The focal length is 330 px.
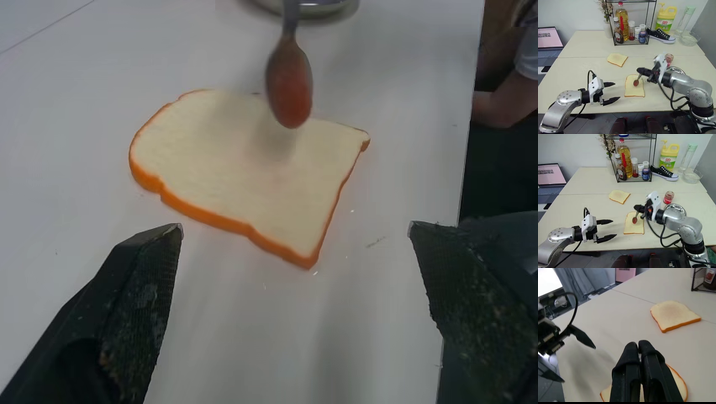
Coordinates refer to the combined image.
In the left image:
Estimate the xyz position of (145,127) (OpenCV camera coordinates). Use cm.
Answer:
(-8.1, -5.0, 21.7)

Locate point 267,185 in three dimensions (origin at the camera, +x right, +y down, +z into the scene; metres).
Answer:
(-0.001, -0.011, 0.197)

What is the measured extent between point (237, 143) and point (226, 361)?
13.0 cm

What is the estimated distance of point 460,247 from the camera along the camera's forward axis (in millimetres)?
75

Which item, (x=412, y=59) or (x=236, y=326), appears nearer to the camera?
(x=236, y=326)

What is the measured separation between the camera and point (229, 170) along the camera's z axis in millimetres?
203

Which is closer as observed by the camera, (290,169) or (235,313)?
(235,313)

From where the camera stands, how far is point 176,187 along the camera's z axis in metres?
0.19

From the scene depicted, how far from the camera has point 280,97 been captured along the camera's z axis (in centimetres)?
15.4

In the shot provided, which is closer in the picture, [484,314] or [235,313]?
[484,314]

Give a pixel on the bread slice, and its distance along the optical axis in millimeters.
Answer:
(244, 167), 205 millimeters

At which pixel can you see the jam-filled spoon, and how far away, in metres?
(289,75), 0.147 metres

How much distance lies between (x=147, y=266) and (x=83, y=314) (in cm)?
1.7

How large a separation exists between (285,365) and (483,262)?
0.10 metres

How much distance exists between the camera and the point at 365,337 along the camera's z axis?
154 millimetres

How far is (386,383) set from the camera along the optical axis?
143 mm

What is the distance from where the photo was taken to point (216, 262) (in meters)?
0.17

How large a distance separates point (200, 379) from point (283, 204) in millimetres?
97

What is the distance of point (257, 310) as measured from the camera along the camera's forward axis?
16.0 cm
